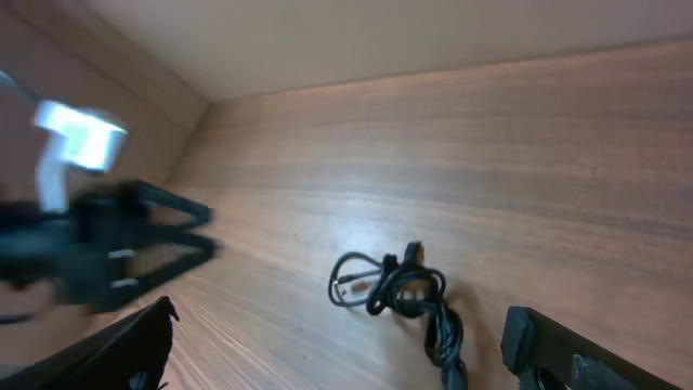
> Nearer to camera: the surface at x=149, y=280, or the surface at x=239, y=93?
the surface at x=149, y=280
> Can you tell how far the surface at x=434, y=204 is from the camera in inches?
18.7 inches
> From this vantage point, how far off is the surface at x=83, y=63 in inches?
32.4 inches
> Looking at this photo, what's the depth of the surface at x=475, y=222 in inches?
17.0 inches
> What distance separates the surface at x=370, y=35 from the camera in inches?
22.4 inches
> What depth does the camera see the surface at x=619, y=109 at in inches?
15.5 inches
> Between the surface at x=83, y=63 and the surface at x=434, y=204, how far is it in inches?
34.6 inches
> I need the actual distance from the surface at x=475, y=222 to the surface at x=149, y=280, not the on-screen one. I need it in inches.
13.9 inches
